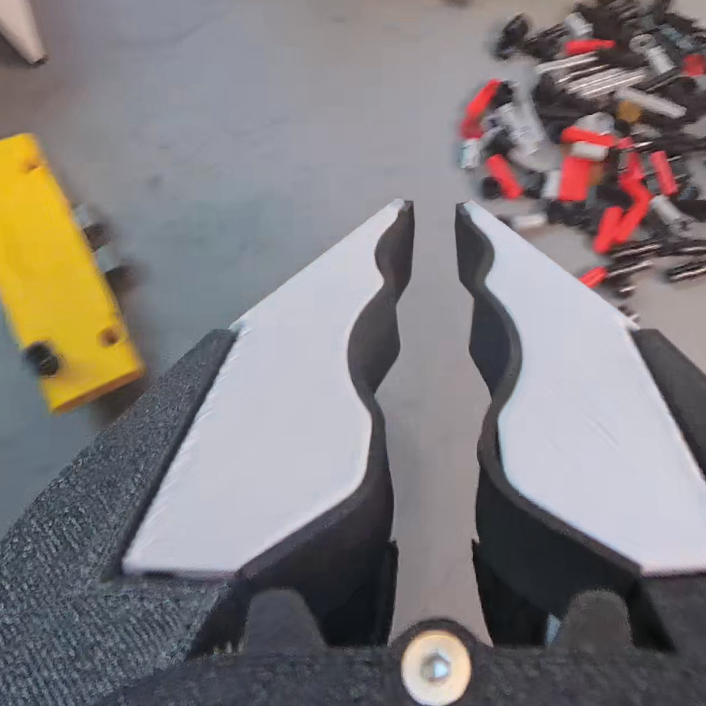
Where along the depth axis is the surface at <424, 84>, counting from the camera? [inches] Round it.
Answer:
About 8in
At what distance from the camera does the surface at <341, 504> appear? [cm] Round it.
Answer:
About 7cm
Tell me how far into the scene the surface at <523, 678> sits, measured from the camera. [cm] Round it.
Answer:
About 5cm
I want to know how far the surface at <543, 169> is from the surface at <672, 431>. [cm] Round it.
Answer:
About 14cm
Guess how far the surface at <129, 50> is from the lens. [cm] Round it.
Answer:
About 22cm
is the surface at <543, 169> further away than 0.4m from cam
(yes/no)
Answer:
No
